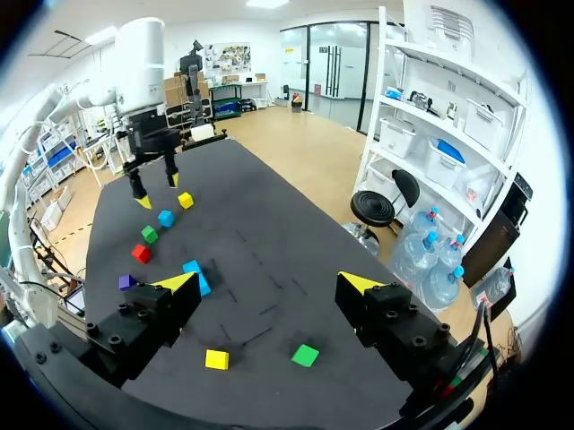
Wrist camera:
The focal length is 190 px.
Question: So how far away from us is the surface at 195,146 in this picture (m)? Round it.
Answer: 2.1m

